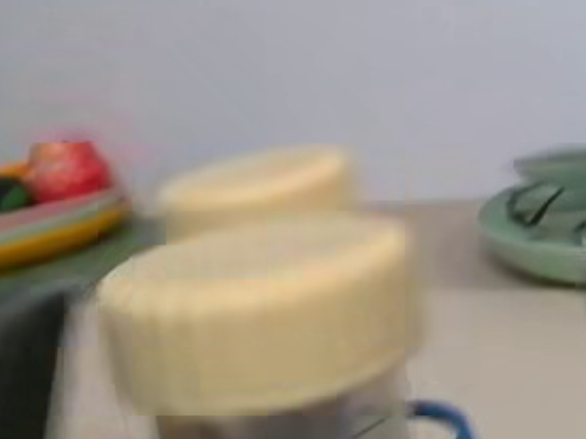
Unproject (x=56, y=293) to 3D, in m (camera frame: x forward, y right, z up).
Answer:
(0.098, -0.028, -0.009)

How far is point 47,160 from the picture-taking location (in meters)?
0.709

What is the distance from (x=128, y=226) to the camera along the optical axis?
2.379 ft

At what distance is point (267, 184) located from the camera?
0.415 ft

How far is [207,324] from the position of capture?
0.065m

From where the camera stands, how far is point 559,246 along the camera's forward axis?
388mm

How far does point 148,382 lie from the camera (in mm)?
70

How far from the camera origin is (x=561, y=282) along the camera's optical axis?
0.403 meters

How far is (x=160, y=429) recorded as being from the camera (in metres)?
0.074

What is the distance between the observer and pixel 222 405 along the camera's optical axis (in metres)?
0.067
